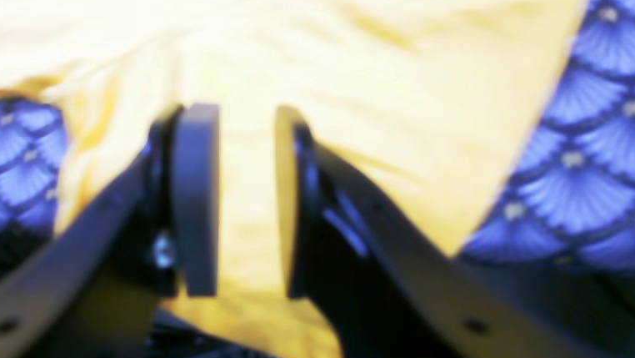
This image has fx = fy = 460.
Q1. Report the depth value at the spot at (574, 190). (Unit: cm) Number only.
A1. 17.7

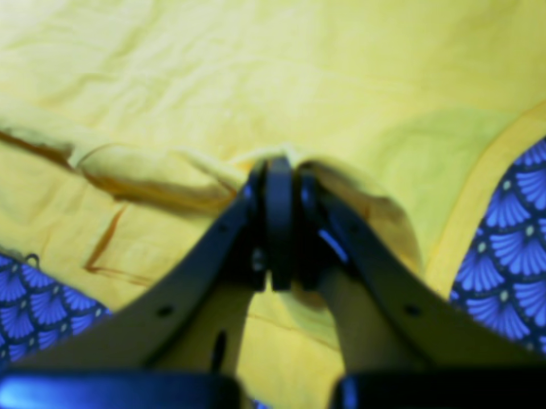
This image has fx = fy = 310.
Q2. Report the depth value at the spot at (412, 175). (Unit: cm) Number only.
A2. 18.2

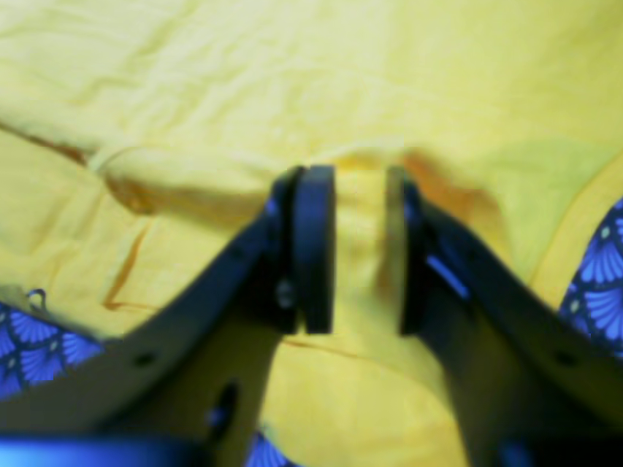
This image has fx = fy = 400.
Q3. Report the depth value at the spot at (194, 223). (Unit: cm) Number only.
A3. 23.3

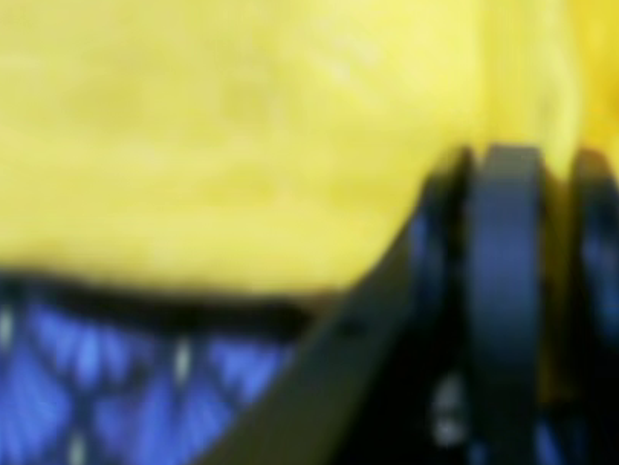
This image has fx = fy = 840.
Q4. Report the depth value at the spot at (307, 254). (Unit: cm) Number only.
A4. 13.2

